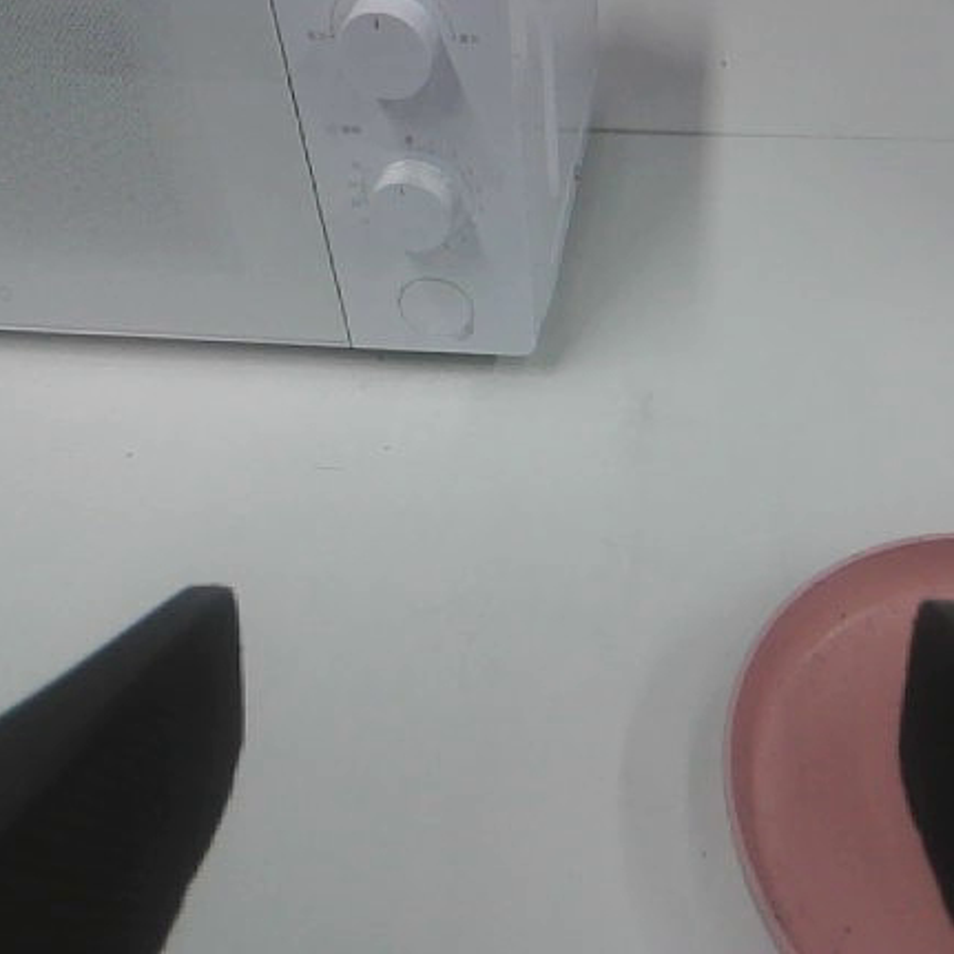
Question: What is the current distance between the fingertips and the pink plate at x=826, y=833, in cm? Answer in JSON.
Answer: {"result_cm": 28.3}

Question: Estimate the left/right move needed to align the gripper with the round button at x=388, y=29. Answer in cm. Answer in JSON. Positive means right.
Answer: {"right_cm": -7.0}

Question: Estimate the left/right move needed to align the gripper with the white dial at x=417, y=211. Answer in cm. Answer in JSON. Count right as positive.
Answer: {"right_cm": -6.6}

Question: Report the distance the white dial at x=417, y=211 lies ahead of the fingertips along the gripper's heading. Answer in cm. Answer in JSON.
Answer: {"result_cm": 36.5}

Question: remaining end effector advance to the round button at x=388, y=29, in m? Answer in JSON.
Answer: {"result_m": 0.338}

